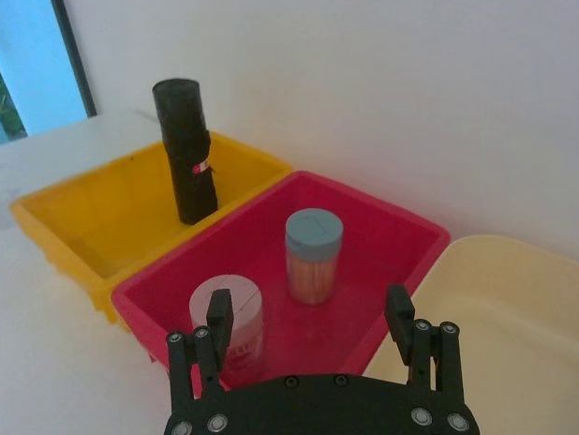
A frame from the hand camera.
(1) Depth order question: does the surface at (x=241, y=125) come after the surface at (x=388, y=34) going away from the camera?
Solution: yes
(2) Depth order question: does the surface at (x=398, y=308) come after the surface at (x=319, y=126) going away from the camera?
Solution: no
(3) Depth order question: does the surface at (x=371, y=84) come after the surface at (x=533, y=150) going away from the camera?
Solution: yes
(4) How far back from the lens is the surface at (x=286, y=80) in mm? Roughly is fine.
Solution: about 511 mm
